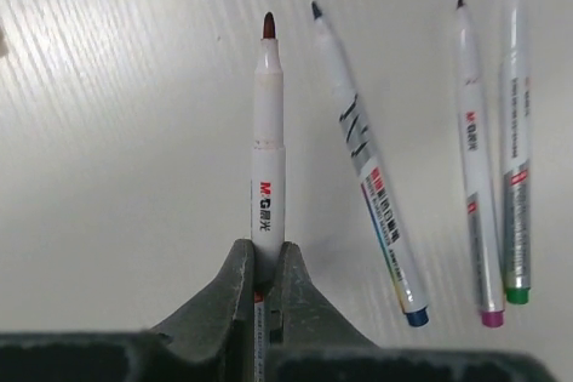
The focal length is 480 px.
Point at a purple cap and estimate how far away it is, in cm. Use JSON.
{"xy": [491, 318], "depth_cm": 19.5}
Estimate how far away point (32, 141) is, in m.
0.186
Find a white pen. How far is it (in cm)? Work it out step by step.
Pixel: (374, 187)
Endpoints: (313, 2), (421, 326)
Size in pixels = √((421 − 313)² + (326 − 2)²) = 342 px
True size ≈ 13.5 cm
Depth = focal length × true size ÷ size in pixels = 480 × 13.5 ÷ 342 = 18.9 cm
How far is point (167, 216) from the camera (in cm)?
19.1
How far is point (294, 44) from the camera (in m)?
0.184
